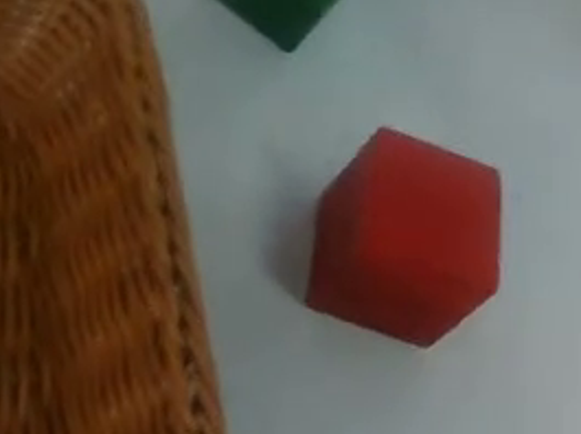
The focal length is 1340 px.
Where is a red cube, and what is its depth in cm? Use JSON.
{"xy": [404, 266], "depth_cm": 43.9}
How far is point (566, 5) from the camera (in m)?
0.610
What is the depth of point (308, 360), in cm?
46.0
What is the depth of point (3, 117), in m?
0.453
